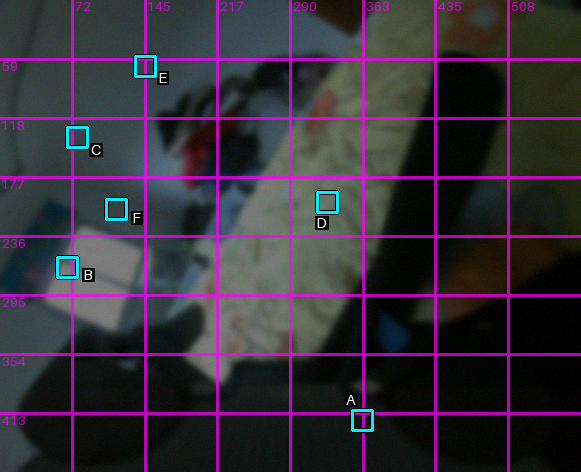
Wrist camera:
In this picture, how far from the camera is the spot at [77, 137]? 7.1 feet
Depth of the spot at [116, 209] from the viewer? 8.9 feet
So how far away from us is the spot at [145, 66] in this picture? 6.0 feet
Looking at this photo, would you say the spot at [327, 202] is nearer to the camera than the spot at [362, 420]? no
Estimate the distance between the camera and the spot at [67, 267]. 6.8 feet
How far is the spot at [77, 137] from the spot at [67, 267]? 4.6 feet
